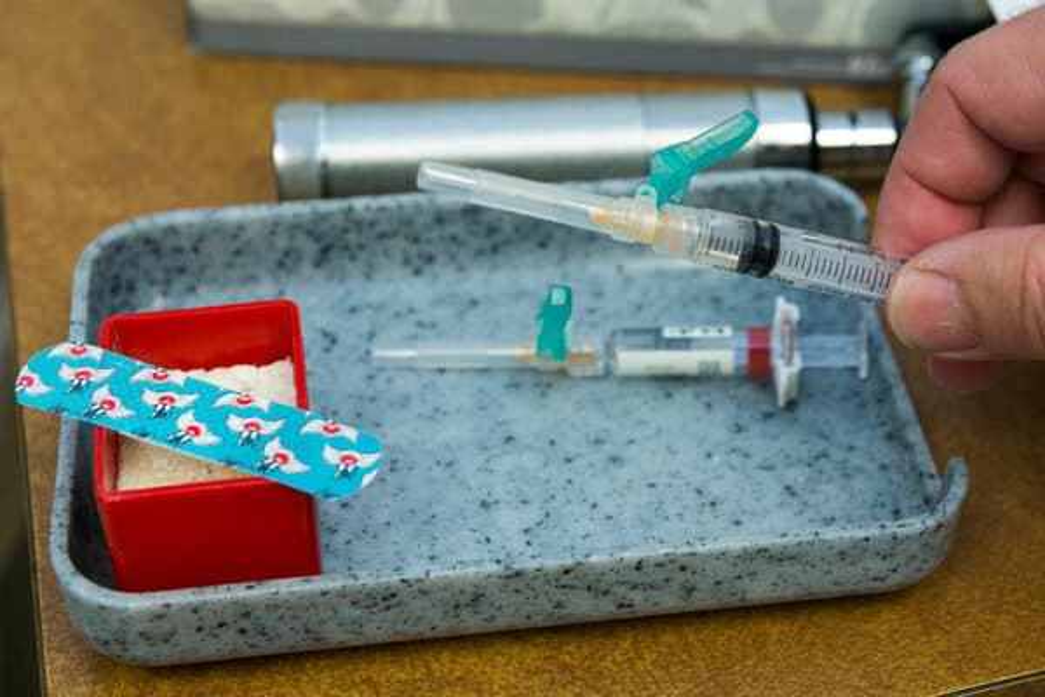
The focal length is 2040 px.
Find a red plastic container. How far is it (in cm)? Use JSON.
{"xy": [213, 506], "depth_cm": 39.7}
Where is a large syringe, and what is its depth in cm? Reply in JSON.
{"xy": [683, 232], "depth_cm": 42.4}
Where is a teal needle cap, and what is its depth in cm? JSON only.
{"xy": [694, 157], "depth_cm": 41.3}
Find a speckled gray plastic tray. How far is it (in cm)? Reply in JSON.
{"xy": [518, 438], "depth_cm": 45.9}
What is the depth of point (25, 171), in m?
0.532
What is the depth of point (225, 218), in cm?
48.3
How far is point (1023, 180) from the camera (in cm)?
47.5
